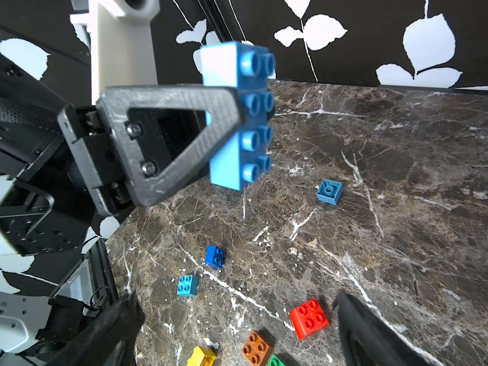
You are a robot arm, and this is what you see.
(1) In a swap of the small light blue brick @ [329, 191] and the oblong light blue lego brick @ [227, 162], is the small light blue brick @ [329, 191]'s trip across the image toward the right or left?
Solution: left
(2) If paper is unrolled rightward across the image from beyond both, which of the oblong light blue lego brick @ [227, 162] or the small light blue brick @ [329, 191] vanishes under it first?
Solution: the oblong light blue lego brick
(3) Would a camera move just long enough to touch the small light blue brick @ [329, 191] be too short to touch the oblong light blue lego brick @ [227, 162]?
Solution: no
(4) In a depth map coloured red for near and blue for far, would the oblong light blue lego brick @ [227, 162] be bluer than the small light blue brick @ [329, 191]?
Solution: no
